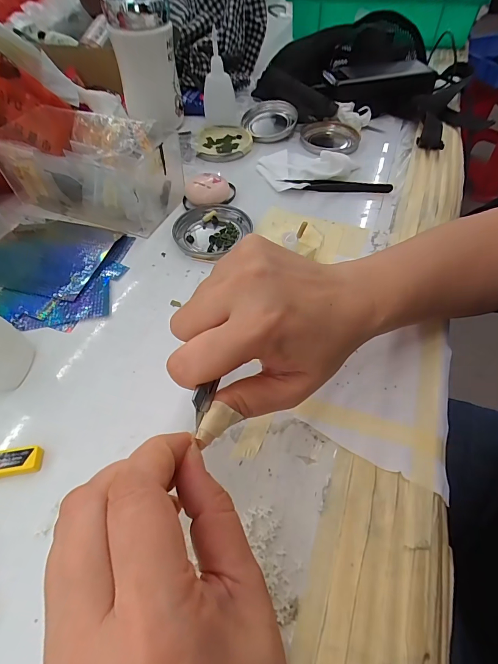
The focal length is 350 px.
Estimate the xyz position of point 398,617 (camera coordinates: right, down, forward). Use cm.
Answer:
(7.5, 14.3, 17.4)

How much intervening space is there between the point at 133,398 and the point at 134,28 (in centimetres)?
42.3

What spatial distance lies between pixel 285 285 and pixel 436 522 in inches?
6.51

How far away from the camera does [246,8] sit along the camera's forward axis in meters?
0.54

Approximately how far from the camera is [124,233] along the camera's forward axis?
1.203ft

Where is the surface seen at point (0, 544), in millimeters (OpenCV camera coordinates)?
(-141, 120, 196)

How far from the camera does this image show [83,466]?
22.4 centimetres

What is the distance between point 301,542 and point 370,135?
50.9 centimetres

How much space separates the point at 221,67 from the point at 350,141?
0.628 feet

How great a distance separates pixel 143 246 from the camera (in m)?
0.35

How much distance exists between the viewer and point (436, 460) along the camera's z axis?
22.4 centimetres

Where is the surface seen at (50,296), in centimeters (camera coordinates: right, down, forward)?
(-17.5, -3.2, 30.7)

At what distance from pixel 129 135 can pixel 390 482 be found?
395mm

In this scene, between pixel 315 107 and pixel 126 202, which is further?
pixel 315 107

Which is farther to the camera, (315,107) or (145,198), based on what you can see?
(315,107)

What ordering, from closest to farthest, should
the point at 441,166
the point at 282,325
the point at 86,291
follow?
1. the point at 282,325
2. the point at 86,291
3. the point at 441,166

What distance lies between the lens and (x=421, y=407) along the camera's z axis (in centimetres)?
24.6

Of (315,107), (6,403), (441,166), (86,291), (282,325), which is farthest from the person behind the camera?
(315,107)

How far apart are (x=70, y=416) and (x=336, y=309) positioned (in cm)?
19.6

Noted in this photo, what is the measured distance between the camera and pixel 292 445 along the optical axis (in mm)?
231

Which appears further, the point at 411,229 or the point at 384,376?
the point at 411,229

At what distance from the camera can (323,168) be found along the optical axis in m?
0.40

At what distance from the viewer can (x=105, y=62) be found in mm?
488
